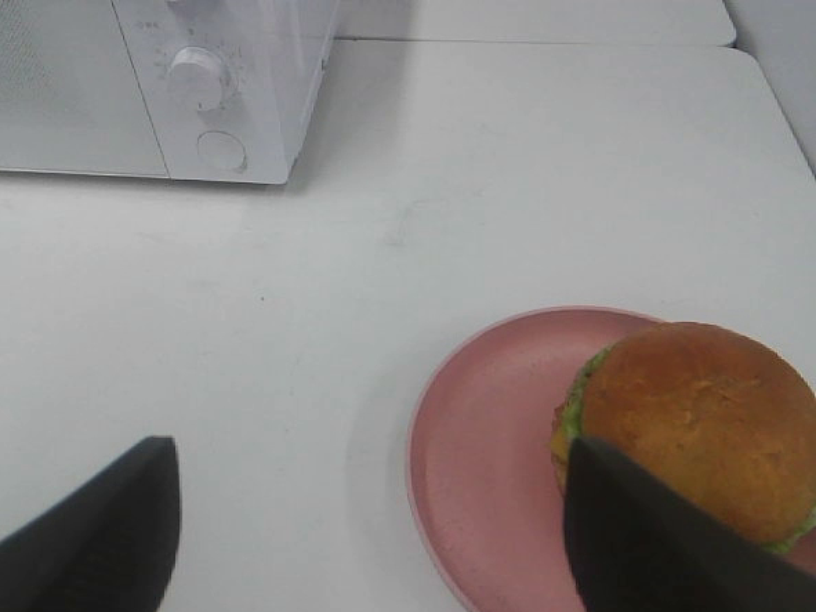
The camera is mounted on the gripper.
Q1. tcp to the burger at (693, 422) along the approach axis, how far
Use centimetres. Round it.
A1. Approximately 14 cm.

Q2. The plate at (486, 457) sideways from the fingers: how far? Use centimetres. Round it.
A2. Right 6 cm.

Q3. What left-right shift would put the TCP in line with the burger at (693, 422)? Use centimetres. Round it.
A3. Right 13 cm.

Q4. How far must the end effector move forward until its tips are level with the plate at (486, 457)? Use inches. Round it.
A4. Approximately 8 in.

